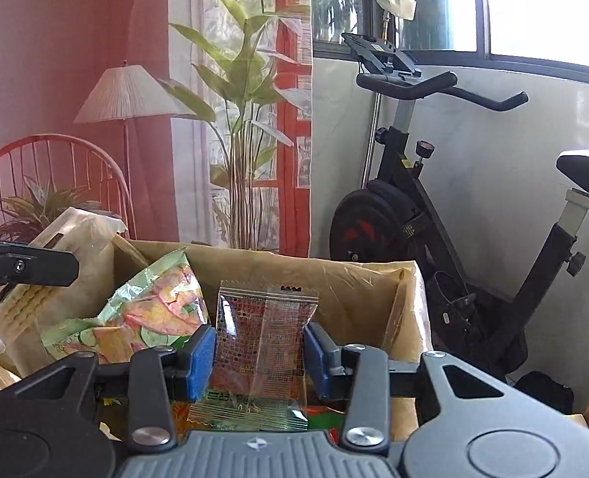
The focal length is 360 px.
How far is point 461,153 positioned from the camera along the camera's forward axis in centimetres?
112.6

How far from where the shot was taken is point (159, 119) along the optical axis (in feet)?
2.460

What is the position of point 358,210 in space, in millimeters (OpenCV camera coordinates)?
(216, -94, 1215)

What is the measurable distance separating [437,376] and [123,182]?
2.666ft

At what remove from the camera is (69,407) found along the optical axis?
57 millimetres

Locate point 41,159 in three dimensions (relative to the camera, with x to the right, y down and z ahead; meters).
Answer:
(-0.538, -0.175, 0.634)

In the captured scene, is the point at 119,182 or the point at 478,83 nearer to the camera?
the point at 119,182

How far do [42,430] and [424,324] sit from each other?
189 millimetres

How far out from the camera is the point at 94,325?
23.1 centimetres

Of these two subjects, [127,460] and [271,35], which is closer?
[127,460]

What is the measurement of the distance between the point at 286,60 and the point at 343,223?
2.087ft

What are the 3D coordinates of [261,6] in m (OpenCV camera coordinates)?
(-0.068, -0.575, 0.767)

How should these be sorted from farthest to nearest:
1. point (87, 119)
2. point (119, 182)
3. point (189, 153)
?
1. point (189, 153)
2. point (119, 182)
3. point (87, 119)

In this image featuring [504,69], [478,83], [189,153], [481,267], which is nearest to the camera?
[189,153]

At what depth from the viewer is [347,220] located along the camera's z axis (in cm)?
128.4

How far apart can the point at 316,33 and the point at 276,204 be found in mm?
859

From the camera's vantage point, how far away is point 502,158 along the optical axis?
976 millimetres

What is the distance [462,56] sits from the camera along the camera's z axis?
111.7 centimetres

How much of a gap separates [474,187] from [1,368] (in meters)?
1.250

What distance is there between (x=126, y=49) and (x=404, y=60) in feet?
2.639

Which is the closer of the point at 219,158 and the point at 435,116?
the point at 219,158

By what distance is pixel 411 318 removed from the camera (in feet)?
0.678

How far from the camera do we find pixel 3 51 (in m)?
0.500
